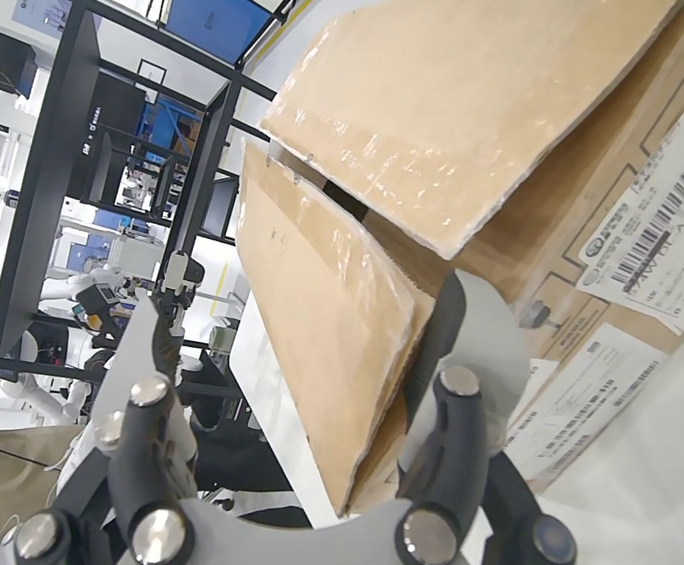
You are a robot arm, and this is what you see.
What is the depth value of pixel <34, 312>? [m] 0.867 metres
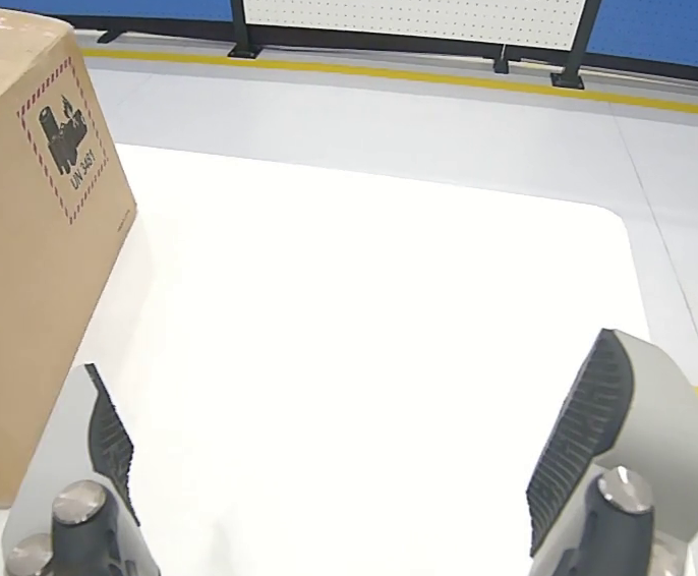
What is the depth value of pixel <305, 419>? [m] 0.321 metres
